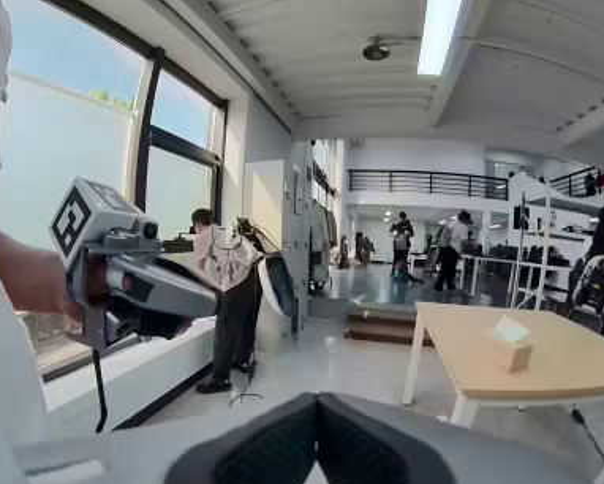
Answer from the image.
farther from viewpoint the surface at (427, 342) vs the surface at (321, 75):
surface at (321, 75)
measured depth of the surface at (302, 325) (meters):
2.6
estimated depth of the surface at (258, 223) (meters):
2.3
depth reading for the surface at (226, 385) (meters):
1.5
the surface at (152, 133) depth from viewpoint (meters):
1.6
